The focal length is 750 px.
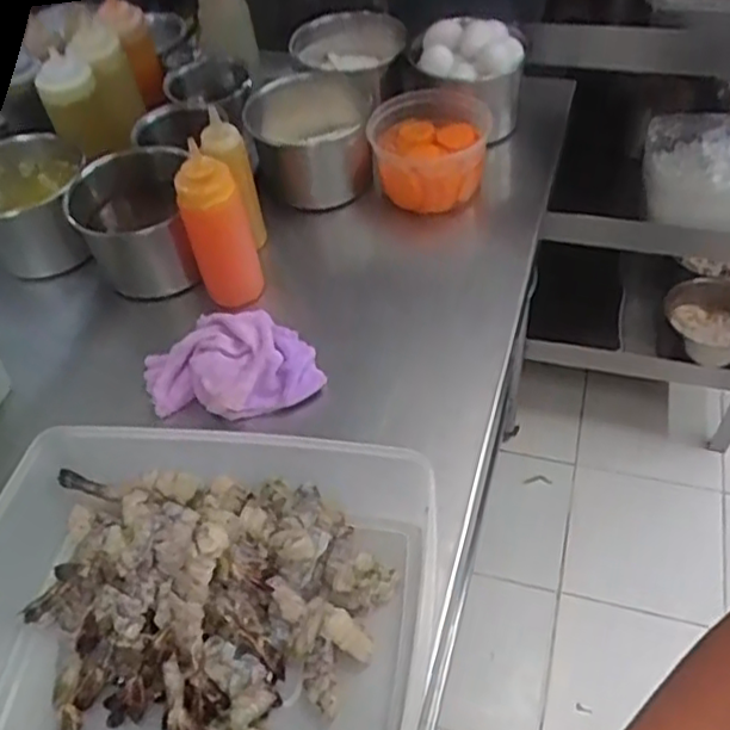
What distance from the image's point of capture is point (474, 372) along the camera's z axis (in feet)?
2.591

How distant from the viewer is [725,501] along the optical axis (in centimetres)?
152.2

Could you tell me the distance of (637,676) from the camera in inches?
51.53

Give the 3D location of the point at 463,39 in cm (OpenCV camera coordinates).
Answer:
(12.3, -40.5, 93.1)

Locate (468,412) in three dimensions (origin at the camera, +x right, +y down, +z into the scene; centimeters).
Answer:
(10.7, 4.9, 77.3)

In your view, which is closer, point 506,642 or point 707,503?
point 506,642

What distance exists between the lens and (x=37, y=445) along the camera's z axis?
1.966ft

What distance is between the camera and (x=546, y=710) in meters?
1.290

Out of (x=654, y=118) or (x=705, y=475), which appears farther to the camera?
(x=705, y=475)

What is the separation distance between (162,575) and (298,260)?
0.435 metres

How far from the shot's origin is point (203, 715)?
20.55 inches

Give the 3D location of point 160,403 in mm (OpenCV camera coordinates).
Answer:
(-200, 38, 731)

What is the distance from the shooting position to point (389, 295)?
2.832 ft

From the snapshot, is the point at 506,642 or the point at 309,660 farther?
the point at 506,642

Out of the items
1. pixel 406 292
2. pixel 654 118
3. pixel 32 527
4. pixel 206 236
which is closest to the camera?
pixel 32 527

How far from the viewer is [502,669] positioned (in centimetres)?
134.6

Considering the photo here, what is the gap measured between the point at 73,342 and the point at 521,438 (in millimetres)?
1010

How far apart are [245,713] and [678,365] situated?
1.132 meters

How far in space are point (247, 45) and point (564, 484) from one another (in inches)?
41.78

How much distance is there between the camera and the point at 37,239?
0.843m

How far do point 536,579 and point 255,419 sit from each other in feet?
3.262

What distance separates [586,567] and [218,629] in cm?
116.5

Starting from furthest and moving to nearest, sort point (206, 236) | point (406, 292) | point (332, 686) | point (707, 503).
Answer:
point (707, 503), point (406, 292), point (206, 236), point (332, 686)
